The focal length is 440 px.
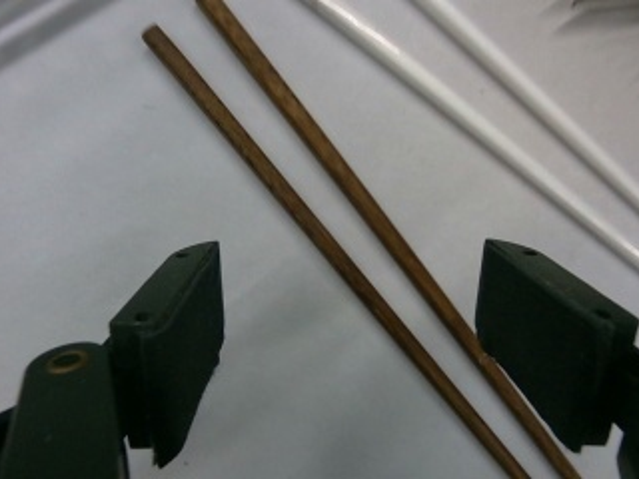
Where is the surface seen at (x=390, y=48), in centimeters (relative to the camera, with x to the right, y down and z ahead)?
(2.5, -6.7, 15.3)

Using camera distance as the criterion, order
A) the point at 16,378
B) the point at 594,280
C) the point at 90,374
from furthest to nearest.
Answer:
the point at 594,280 > the point at 16,378 > the point at 90,374

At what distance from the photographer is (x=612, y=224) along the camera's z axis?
0.15 m

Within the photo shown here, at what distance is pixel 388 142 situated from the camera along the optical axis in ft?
0.49

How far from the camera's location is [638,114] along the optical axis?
16.0 cm

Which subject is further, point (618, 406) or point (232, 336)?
point (232, 336)

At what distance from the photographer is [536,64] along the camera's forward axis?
6.21 inches

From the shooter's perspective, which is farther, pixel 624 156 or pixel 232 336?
pixel 624 156

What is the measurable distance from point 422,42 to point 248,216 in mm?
88

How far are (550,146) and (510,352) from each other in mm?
97

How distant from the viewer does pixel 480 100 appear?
0.506ft

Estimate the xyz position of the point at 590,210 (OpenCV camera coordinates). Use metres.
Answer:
(0.096, -0.010, 0.153)

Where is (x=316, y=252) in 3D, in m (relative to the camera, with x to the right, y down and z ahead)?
(-0.001, 0.004, 0.142)

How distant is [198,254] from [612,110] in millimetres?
158

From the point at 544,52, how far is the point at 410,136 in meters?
0.06

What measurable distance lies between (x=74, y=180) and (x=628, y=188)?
19.0 cm

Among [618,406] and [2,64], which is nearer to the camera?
[618,406]

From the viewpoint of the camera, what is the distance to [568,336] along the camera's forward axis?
73 millimetres

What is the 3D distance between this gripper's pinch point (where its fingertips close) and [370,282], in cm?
3.0

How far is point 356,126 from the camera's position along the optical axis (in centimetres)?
14.8

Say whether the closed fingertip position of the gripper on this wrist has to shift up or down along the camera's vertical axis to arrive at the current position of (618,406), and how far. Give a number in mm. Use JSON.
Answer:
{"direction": "down", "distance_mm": 19}

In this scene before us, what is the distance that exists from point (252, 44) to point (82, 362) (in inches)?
4.69

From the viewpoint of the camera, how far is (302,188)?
0.14 meters

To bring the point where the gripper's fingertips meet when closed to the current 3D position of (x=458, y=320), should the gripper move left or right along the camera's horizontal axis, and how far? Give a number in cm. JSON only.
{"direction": "right", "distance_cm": 3.7}

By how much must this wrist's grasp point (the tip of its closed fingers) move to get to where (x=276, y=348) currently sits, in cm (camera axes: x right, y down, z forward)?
(-2.3, 2.7, 2.4)

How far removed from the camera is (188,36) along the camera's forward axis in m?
0.15

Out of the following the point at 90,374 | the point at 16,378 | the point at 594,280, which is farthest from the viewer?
the point at 594,280
